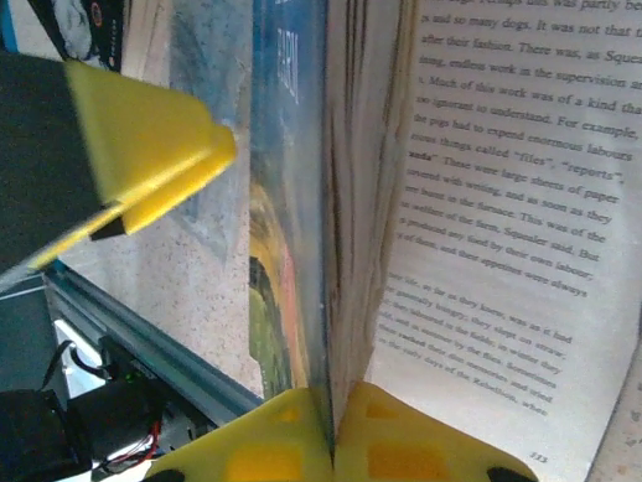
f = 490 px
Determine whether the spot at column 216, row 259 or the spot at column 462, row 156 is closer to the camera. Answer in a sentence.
Weighing the spot at column 216, row 259 against the spot at column 462, row 156 for camera distance, the nearer is the spot at column 462, row 156.
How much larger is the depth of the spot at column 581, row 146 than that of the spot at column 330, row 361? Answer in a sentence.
Along the depth axis, the spot at column 581, row 146 lies beyond the spot at column 330, row 361 by 6.4 centimetres.
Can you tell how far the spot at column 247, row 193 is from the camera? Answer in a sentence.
In camera coordinates, the spot at column 247, row 193 has a depth of 27.5 centimetres.
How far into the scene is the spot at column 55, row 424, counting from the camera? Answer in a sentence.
The range from the camera to the spot at column 55, row 424 is 38.9 centimetres.
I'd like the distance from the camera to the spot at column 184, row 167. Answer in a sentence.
The depth of the spot at column 184, row 167 is 13.7 centimetres.
